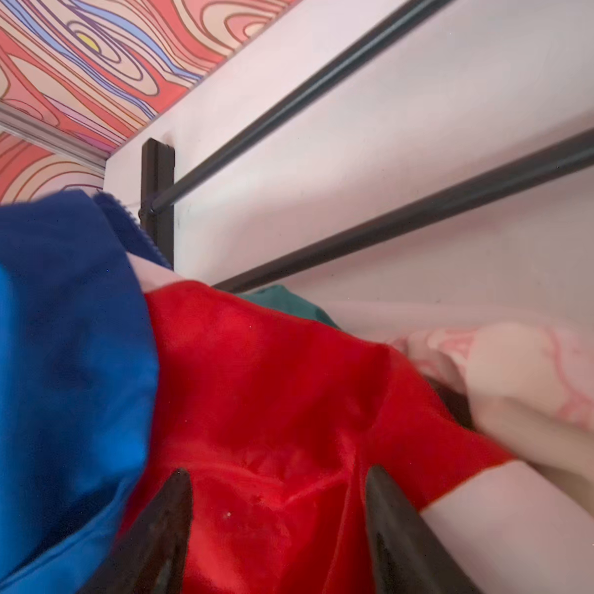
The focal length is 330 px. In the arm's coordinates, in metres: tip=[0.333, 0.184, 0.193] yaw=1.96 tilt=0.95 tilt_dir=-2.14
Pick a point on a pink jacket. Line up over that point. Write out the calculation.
Pink jacket: at (541, 380)
Going straight down, the gripper lands at: (334, 469)
Offset right in the picture ~ 0.062 m
Offset up in the picture ~ 0.028 m
Picture right, in the arm's axes = (cos(yaw), sin(yaw)) = (cos(1.96), sin(1.96)) = (-0.379, 0.925)
Picture up, in the arm's axes = (-sin(yaw), cos(yaw)) = (-0.925, -0.379)
Move = offset right * picture right + offset up * picture up = 0.062 * (-0.379, 0.925) + 0.028 * (-0.925, -0.379) = (-0.049, 0.047) m
Target = tip + move = (0.333, 0.184) + (-0.049, 0.047) = (0.284, 0.231) m
Distance to move = sqrt((-0.049)**2 + 0.047**2) = 0.068 m
Lined up before moving (within 0.02 m)? 0.068 >= 0.02, so no
